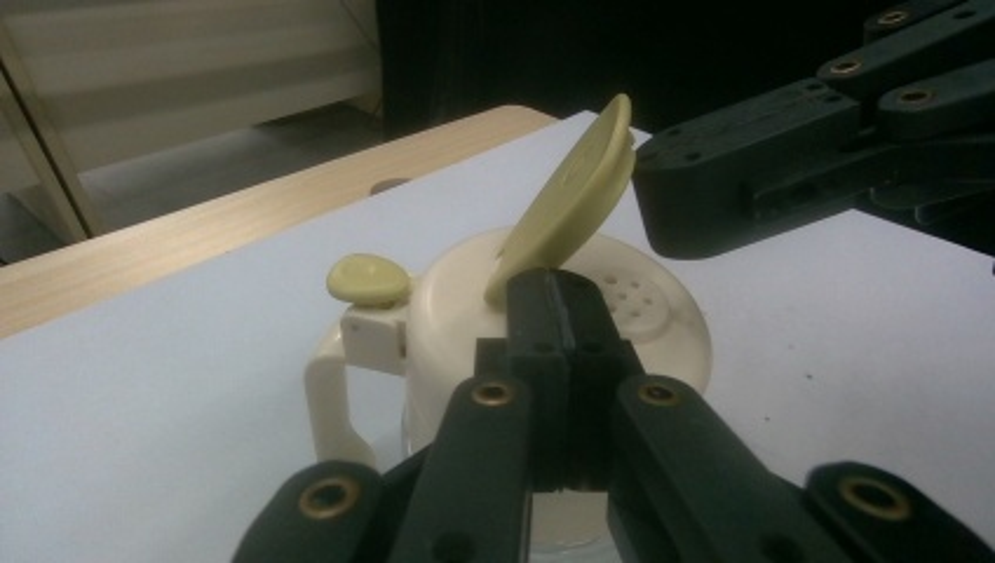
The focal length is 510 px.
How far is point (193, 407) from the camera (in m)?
0.231
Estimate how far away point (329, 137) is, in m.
1.889
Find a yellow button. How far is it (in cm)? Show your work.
Pixel: (367, 280)
Opposite edges: (327, 280), (409, 280)
Span in the image = 409 - 327 = 82 px
Actual span: about 2.2 cm
Depth = focal length * actual span / span in the image = 510 * 2.2 / 82 = 13.7 cm
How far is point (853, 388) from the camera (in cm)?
27.4
